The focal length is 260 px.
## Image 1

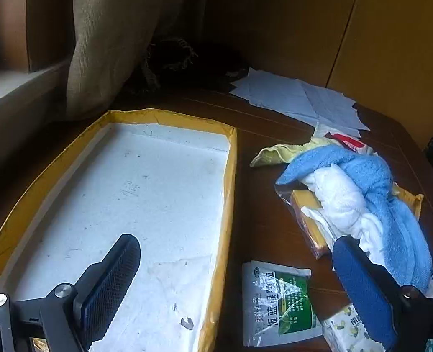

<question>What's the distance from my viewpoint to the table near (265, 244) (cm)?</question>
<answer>23.2 cm.</answer>
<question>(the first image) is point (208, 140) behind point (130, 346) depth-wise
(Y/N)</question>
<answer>Y.</answer>
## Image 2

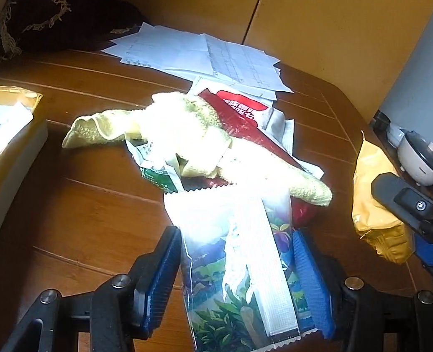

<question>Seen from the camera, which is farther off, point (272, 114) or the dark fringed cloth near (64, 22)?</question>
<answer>My answer is the dark fringed cloth near (64, 22).</answer>
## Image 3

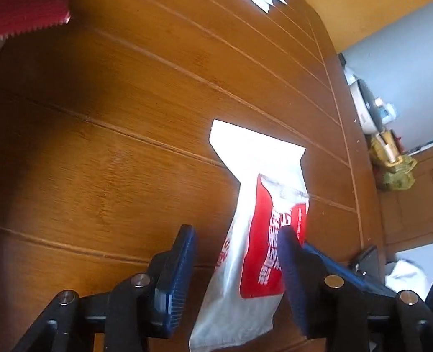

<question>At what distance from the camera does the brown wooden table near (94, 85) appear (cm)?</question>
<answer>It's about 12.6 cm away.</answer>
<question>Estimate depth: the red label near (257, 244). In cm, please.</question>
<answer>Roughly 12.5 cm from the viewpoint.</answer>
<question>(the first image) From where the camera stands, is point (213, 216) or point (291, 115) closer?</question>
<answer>Pretty sure it's point (213, 216).</answer>
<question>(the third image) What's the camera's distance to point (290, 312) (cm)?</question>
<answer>Its depth is about 16.8 cm.</answer>
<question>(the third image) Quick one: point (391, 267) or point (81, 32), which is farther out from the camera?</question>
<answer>Probably point (391, 267).</answer>
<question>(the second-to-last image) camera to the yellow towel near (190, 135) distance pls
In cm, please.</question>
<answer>It's about 17.4 cm away.</answer>
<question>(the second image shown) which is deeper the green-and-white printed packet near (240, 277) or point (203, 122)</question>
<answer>That would be point (203, 122).</answer>
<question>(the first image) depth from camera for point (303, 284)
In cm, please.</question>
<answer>Approximately 19.9 cm.</answer>
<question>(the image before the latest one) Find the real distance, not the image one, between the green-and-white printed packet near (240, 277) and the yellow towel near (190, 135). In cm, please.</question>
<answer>~10.1 cm</answer>
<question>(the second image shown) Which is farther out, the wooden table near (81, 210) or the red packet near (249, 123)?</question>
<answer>Probably the red packet.</answer>
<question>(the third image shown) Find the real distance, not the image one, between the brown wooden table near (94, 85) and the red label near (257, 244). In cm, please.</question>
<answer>Best guess: 12.3 cm.</answer>
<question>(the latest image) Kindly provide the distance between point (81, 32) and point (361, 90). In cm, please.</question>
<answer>approx 118.5 cm</answer>
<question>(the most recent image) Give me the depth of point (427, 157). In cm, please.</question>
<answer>Around 208.8 cm.</answer>
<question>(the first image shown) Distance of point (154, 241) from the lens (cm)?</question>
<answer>Depth: 21.9 cm.</answer>
